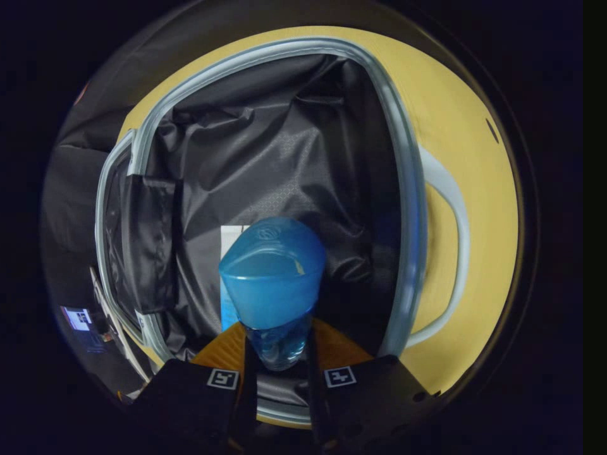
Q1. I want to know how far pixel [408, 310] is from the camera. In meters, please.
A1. 0.098 m

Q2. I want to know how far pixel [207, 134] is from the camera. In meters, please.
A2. 0.194 m

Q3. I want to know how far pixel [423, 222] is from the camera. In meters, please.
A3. 0.102 m

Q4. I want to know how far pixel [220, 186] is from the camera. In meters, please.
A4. 0.189 m

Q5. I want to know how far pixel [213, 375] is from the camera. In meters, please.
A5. 0.067 m

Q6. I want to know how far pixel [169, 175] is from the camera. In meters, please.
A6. 0.200 m

